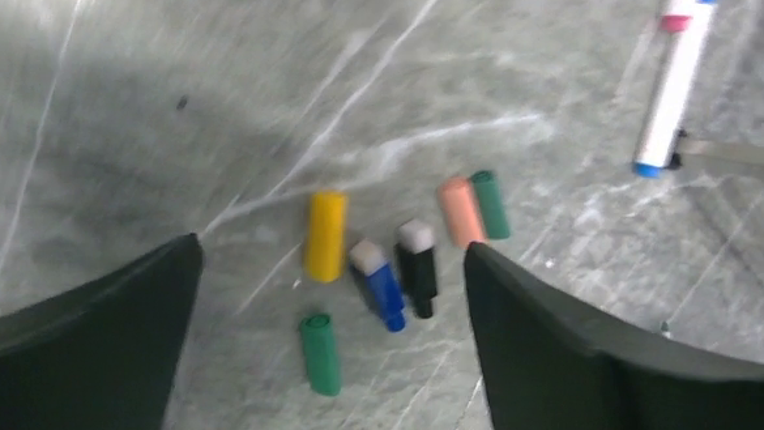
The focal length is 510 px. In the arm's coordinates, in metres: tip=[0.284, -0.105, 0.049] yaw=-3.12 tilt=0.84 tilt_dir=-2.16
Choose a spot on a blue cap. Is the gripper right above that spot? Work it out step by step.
Blue cap: pixel (645, 170)
Going straight down, the gripper lands at: (281, 221)
Error right in the image: about 0.208 m
Error up in the image: about 0.001 m
Image right, in the arm's axes = (cos(yaw), sin(yaw)) = (cos(-3.12), sin(-3.12)) = (-1.000, -0.022)
Image up, in the arm's axes = (-sin(yaw), cos(yaw)) = (0.022, -1.000)
Move = error right * image right + error up * image up = 0.208 * (-1.000, -0.022) + 0.001 * (0.022, -1.000) = (-0.208, -0.006) m
New position = tip + move = (0.284, -0.105) + (-0.208, -0.006) = (0.076, -0.111) m
Distance to move = sqrt((-0.208)^2 + (-0.006)^2) = 0.208 m
Lined up (within 0.02 m)? 0.208 >= 0.02, so no
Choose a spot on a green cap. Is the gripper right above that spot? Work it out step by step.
Green cap: pixel (318, 327)
Going straight down, the gripper lands at: (281, 221)
Error right in the image: about 0.011 m
Error up in the image: about -0.041 m
Image right, in the arm's axes = (cos(yaw), sin(yaw)) = (cos(-3.12), sin(-3.12)) = (-1.000, -0.022)
Image up, in the arm's axes = (-sin(yaw), cos(yaw)) = (0.022, -1.000)
Move = error right * image right + error up * image up = 0.011 * (-1.000, -0.022) + (-0.041) * (0.022, -1.000) = (-0.012, 0.041) m
New position = tip + move = (0.284, -0.105) + (-0.012, 0.041) = (0.272, -0.064) m
Distance to move = sqrt((-0.012)^2 + 0.041^2) = 0.043 m
Lined up (within 0.02 m)? 0.043 >= 0.02, so no
